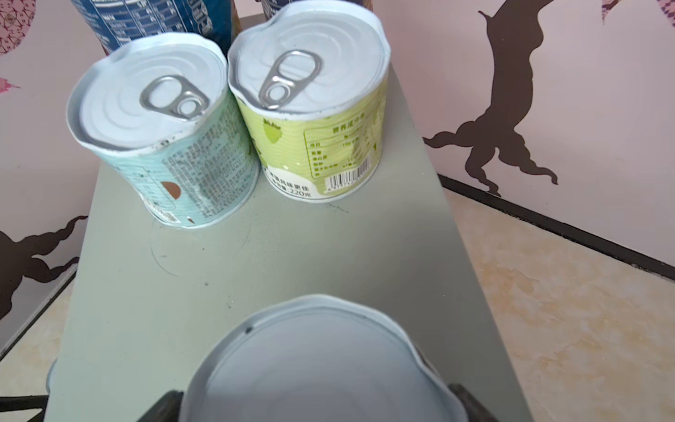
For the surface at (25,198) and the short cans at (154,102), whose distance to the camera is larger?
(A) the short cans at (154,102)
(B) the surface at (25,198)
B
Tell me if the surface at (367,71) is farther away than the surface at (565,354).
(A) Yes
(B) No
B
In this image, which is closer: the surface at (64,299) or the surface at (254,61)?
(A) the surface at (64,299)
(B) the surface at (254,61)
B
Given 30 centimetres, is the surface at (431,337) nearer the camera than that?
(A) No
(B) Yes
B
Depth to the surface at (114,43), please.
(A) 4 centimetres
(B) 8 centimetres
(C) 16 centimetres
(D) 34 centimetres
C
